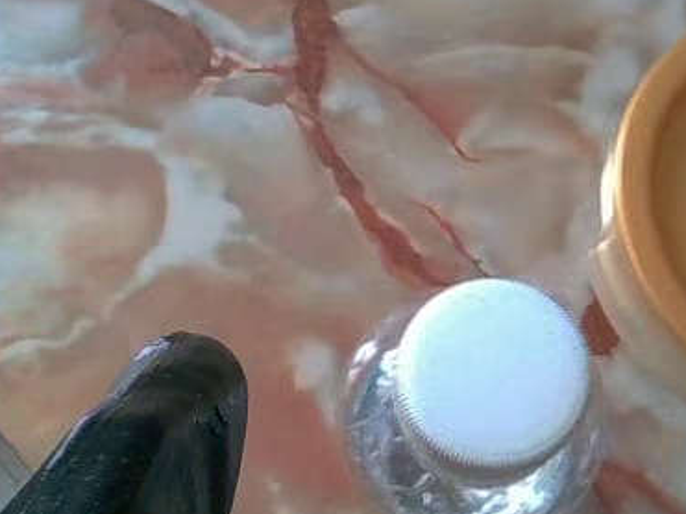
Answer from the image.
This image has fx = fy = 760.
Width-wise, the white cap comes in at 27 millimetres.
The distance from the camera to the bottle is 104 millimetres.
